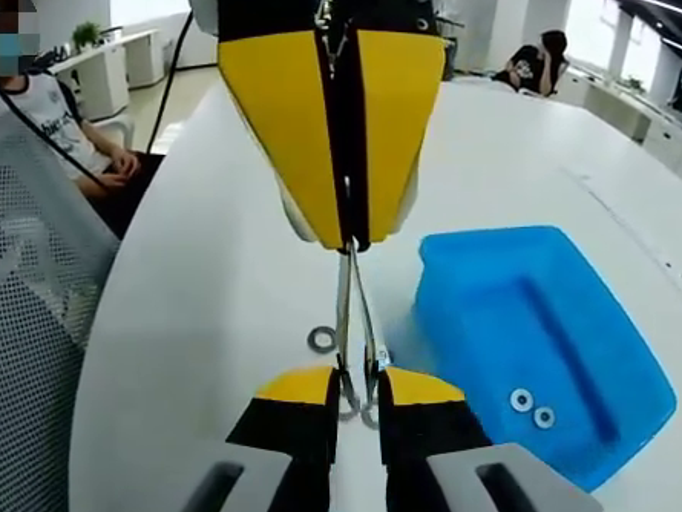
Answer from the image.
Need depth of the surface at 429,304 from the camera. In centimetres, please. It's about 19 cm away.
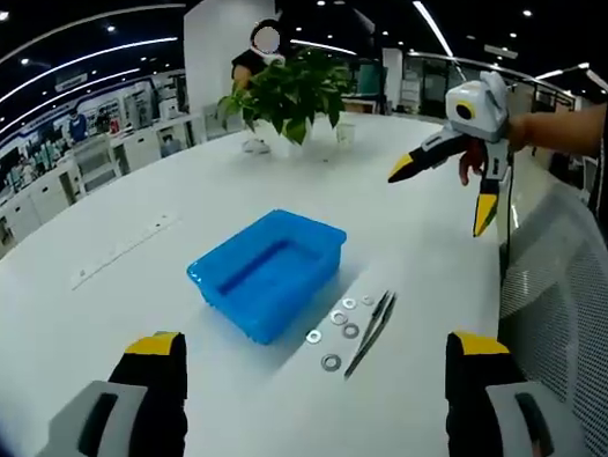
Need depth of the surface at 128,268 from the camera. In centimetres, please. It's about 33 cm away.
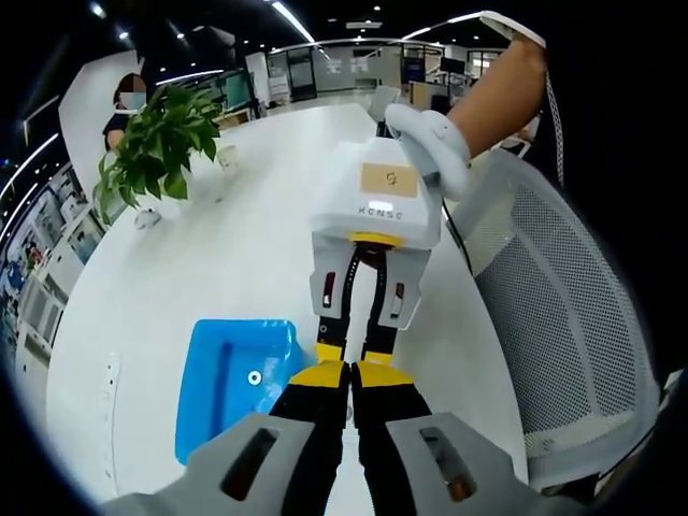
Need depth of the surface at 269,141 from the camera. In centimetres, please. It's about 80 cm away.
